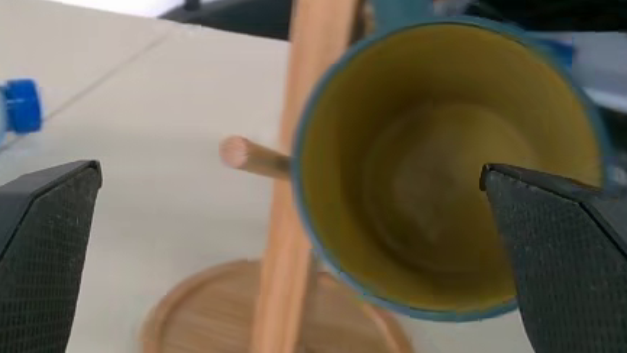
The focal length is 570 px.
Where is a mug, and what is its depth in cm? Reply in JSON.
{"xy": [436, 97], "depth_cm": 18.0}
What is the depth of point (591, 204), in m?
0.08
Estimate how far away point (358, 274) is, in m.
0.15
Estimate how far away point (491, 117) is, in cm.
17.4
